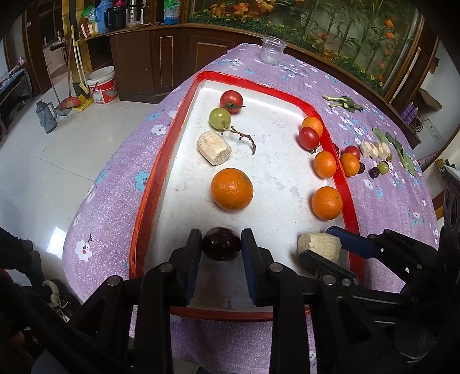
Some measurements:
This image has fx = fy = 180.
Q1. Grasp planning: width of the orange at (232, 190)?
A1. I'd estimate 1.3 in.

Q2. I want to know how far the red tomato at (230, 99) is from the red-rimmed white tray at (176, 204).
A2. roughly 5.8 in

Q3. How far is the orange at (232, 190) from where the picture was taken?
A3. The orange at (232, 190) sits about 5.2 in away.

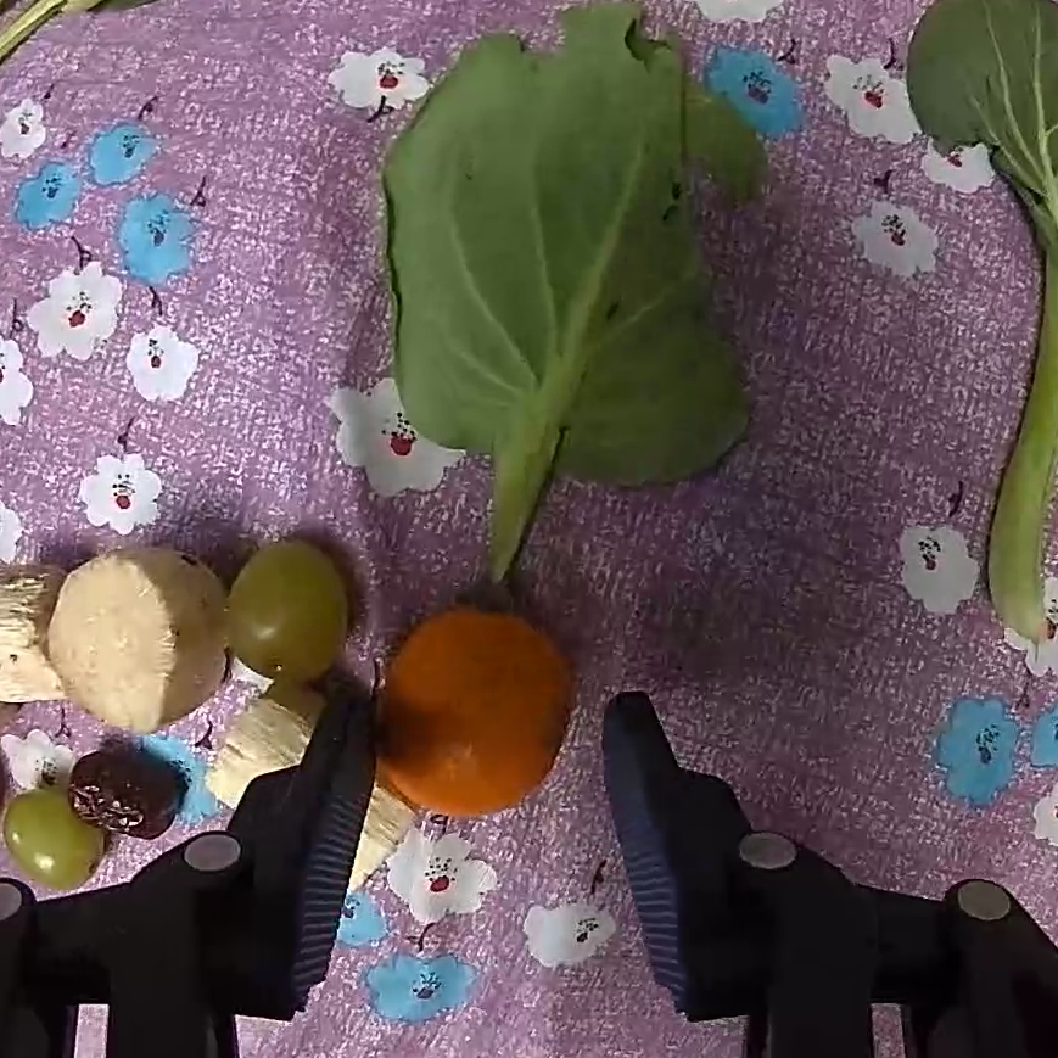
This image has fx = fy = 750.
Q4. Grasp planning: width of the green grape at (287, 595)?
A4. I'd estimate 0.9 in.

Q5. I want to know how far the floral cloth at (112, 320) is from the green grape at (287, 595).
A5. roughly 3.2 in

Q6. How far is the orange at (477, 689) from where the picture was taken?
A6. The orange at (477, 689) sits about 4.5 in away.

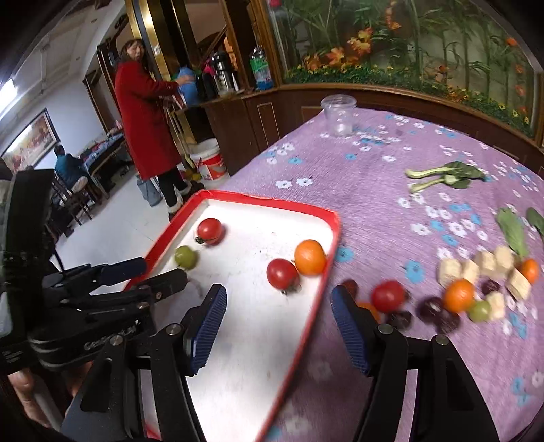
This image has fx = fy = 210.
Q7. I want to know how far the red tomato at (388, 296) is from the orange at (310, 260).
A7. roughly 3.2 in

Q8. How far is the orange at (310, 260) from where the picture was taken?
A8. The orange at (310, 260) sits about 7.6 in away.

